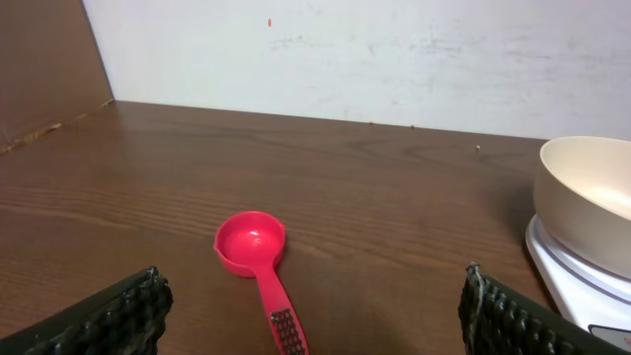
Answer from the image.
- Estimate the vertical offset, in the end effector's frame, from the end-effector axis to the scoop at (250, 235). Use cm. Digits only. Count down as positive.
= 12.2
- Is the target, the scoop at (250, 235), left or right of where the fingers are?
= left
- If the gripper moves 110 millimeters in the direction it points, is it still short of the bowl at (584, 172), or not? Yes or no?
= Yes
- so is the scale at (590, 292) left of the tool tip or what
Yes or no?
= No
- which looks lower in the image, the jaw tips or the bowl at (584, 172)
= The jaw tips
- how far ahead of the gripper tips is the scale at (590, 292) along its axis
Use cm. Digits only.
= 12.6
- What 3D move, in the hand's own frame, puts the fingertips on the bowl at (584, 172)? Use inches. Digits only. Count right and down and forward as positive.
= 11.4, 2.9, 9.5
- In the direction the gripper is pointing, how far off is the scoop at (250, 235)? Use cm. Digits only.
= 19.5
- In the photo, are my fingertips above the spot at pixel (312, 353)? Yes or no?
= Yes
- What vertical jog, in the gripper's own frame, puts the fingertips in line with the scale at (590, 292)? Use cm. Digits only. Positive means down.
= 13.1
